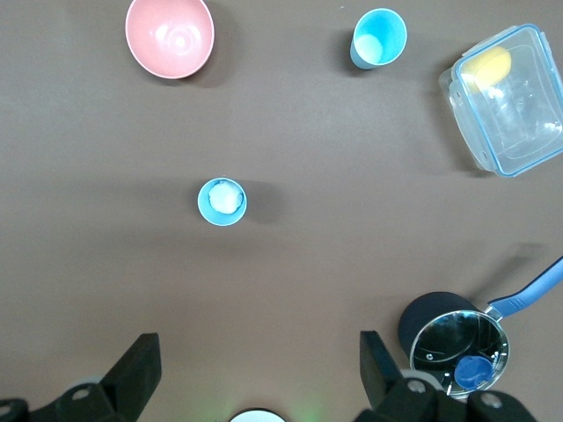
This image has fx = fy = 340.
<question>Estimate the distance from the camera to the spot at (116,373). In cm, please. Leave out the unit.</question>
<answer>11.6</answer>
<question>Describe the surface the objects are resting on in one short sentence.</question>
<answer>The objects are on a plain, smooth, greyish-brown surface.</answer>
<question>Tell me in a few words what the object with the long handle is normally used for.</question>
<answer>Cooking food</answer>
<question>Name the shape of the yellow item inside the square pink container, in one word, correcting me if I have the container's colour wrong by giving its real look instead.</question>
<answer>Transparent</answer>
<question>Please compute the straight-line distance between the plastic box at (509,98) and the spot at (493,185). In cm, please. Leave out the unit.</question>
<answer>15.5</answer>
